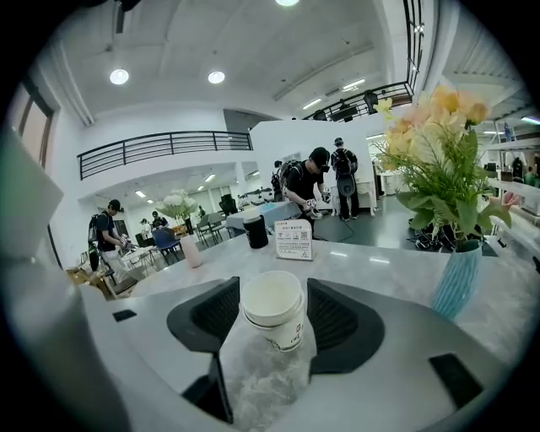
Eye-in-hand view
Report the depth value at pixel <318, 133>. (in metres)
3.0
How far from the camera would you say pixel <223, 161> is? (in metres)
4.1
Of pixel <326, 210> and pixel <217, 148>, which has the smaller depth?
pixel <326, 210>
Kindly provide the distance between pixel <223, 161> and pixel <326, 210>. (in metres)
3.7
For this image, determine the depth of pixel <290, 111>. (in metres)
5.4
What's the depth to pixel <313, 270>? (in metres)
0.3
